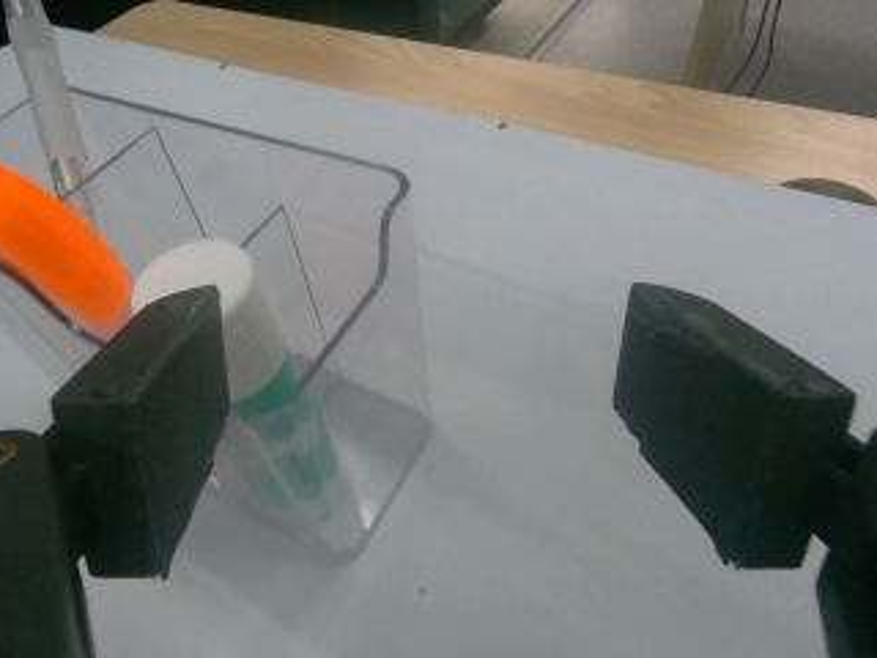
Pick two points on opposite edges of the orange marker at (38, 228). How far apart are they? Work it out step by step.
True size ~ 1.7 cm
Endpoints: (9, 266), (60, 201)
Size in the image = sqrt((60 - 9)**2 + (266 - 201)**2) = 83 px
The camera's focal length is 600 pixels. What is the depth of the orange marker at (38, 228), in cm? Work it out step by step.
Distance from the camera = focal length * true size / size in the image = 600 * 1.7 / 83 = 12.3 cm
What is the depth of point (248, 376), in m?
0.13
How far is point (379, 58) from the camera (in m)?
0.41
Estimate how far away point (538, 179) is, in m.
0.28
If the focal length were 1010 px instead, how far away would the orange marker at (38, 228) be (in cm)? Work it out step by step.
Distance from the camera = focal length * true size / size in the image = 1010 * 1.7 / 83 = 20.7 cm
